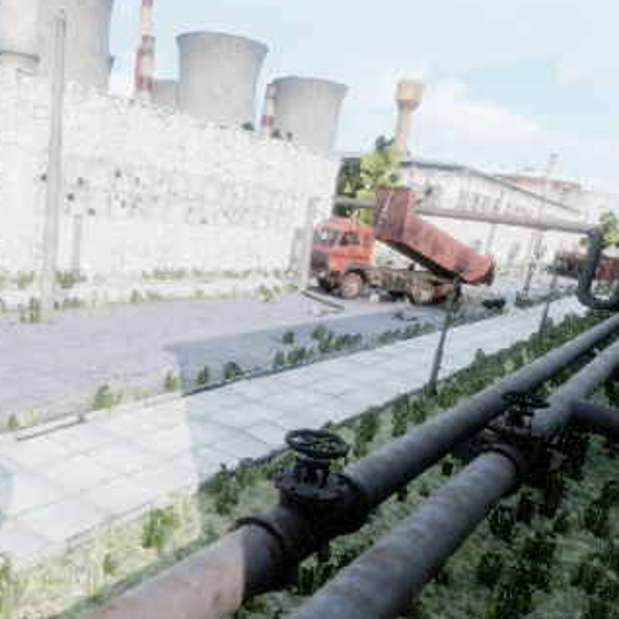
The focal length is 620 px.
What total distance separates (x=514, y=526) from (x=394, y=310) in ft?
73.5

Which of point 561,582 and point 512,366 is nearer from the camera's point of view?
point 561,582

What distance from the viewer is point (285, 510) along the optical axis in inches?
238

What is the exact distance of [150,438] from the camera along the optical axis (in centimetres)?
1045

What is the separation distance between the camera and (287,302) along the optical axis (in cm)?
2919

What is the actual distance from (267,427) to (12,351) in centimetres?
694

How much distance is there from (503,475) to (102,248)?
23550 mm

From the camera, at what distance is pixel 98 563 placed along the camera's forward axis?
6.01m

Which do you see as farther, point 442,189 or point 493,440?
point 442,189

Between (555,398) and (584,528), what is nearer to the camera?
(584,528)

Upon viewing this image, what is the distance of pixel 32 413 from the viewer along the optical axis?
1001 cm

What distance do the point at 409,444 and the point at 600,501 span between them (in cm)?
439

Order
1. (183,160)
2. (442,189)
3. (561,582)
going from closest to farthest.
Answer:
(561,582), (183,160), (442,189)

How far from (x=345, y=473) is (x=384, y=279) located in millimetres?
27495

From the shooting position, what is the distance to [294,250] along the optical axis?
141ft

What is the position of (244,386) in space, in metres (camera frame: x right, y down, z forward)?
(-1.57, 1.84, 14.47)

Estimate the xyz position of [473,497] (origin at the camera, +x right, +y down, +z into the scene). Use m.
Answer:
(1.85, 2.19, 7.39)

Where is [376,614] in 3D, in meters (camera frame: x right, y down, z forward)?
(0.52, 2.43, 4.86)

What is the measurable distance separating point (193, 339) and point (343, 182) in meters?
34.6

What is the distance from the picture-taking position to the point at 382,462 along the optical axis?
7854 mm

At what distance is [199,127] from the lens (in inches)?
1274

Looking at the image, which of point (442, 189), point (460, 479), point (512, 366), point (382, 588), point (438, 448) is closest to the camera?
point (382, 588)

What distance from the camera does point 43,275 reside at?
19000 mm
